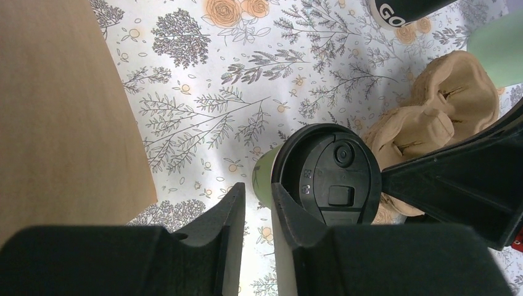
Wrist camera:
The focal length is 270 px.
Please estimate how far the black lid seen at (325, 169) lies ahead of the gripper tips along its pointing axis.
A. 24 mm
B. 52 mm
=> A
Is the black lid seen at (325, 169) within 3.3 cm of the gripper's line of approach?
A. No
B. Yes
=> A
